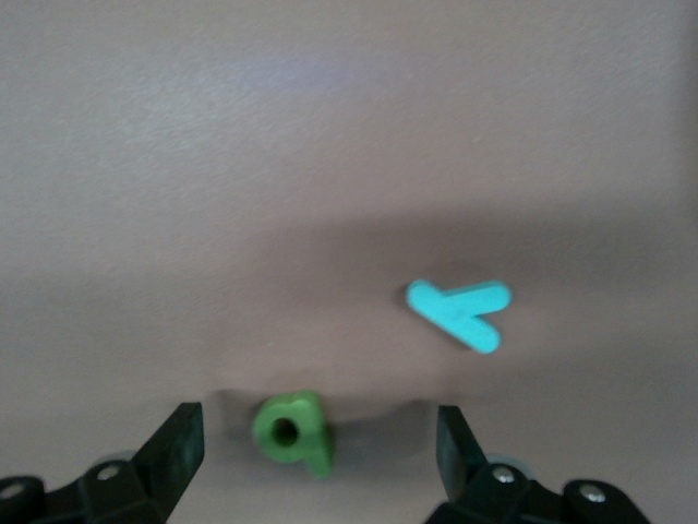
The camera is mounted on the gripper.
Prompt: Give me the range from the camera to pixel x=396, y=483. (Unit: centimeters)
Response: 16.2 centimeters.

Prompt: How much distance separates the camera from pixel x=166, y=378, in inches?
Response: Around 6.2 inches.

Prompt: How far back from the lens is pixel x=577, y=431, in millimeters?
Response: The depth is 155 millimeters.

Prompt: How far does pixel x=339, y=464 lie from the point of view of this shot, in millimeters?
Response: It's about 162 millimeters away.

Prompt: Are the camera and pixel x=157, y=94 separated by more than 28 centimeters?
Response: No

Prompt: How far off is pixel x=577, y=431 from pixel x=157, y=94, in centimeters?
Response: Just about 19.0 centimeters.

